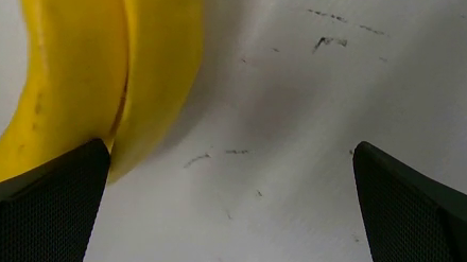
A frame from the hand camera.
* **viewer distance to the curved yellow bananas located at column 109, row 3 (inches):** 4.9
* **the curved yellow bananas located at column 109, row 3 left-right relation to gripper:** left
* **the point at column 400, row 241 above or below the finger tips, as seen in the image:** below
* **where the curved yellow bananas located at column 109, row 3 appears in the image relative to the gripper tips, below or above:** above
